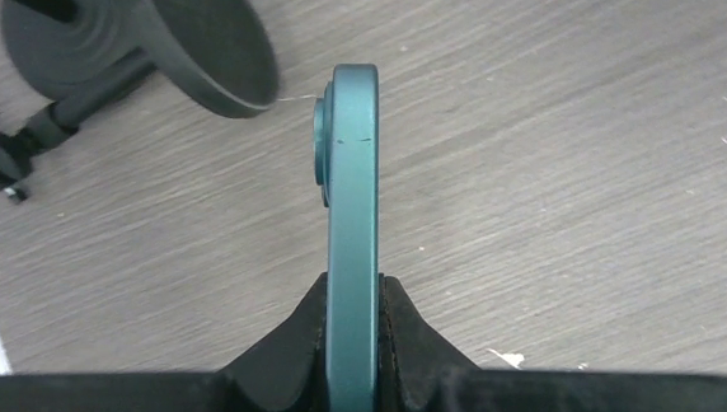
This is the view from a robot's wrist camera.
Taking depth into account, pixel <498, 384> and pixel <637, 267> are 30.9 cm apart.
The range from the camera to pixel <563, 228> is 31.2 cm.
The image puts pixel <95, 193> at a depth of 36.2 cm.
